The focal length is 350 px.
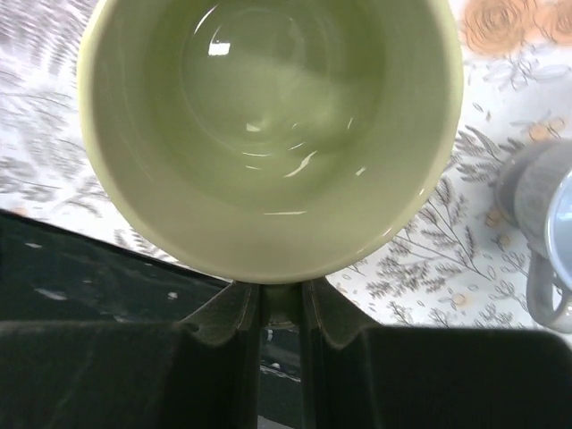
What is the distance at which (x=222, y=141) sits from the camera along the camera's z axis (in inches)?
6.09

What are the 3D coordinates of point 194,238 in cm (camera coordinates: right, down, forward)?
(-2.7, 0.6, 10.4)

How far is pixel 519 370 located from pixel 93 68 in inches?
3.84

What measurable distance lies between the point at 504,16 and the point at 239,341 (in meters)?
0.26

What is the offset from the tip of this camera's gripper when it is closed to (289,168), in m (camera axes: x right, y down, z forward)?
(0.003, -0.041, 0.004)

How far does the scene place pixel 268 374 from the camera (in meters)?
0.32

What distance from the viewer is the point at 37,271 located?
34.0 cm

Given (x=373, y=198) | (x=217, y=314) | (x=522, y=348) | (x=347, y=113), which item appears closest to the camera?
(x=522, y=348)

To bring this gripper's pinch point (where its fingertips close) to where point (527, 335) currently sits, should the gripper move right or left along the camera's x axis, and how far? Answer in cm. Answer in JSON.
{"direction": "right", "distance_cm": 2.5}

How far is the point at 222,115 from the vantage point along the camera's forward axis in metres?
0.15

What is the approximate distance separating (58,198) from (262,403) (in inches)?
10.40

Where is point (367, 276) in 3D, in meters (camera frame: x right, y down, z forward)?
(0.064, 0.046, 0.277)

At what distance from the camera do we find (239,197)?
13.5 centimetres

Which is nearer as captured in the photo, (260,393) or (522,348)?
(522,348)

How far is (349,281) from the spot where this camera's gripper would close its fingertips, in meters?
0.14

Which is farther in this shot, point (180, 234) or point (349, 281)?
point (349, 281)

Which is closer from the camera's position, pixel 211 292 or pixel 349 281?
pixel 349 281

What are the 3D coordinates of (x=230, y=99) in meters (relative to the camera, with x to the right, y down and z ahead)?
(-0.024, -0.051, 0.152)

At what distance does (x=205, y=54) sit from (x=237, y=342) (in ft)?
0.40

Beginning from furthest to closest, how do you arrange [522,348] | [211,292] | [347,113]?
[211,292]
[347,113]
[522,348]

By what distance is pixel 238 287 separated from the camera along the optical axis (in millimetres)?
106

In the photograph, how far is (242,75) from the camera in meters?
0.15

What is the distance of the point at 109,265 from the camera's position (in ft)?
1.06

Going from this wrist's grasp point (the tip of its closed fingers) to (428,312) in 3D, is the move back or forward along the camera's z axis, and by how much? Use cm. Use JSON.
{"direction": "forward", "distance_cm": 12.5}

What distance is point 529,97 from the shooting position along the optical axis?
0.23 meters

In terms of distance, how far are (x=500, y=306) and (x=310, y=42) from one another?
0.24 metres

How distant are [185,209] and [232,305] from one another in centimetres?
3.7
